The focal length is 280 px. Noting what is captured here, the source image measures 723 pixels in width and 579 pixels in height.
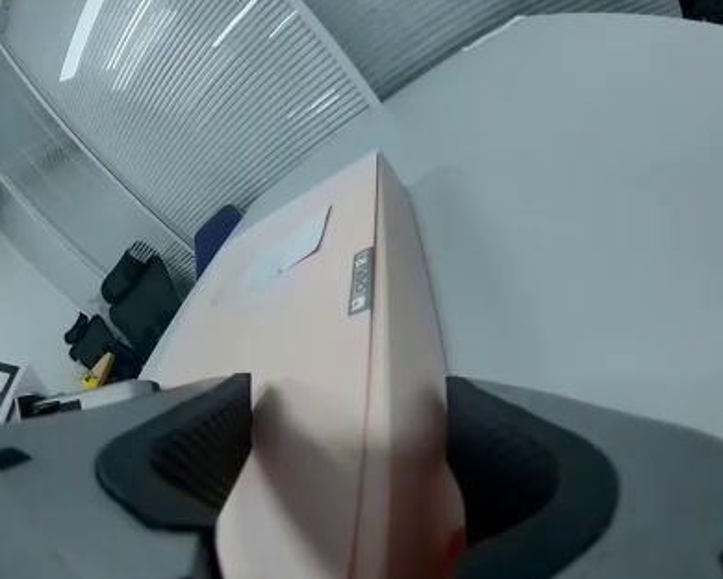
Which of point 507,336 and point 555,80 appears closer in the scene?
point 507,336

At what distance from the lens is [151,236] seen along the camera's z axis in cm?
121.0

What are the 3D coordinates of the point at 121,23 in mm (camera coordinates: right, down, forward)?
(-797, -851, 468)

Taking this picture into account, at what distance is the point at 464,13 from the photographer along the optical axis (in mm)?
492

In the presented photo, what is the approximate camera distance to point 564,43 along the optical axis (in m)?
0.25

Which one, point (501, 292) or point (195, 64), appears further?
point (195, 64)

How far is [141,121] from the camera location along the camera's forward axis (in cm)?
74.9

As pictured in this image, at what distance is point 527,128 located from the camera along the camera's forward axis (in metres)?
0.21

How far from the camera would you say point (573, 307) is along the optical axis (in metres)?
0.12

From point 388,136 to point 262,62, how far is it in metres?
0.54

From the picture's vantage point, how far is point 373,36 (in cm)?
56.1

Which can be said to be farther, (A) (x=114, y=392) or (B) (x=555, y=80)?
(B) (x=555, y=80)

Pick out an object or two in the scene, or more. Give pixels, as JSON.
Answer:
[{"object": "box", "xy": [329, 386]}]

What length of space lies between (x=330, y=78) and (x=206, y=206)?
727 mm

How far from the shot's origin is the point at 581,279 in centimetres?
12.2

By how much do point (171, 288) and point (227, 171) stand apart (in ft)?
2.56

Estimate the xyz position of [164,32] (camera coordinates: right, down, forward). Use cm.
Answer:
(-61.7, -78.4, 52.2)

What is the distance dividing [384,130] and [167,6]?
2.704 feet
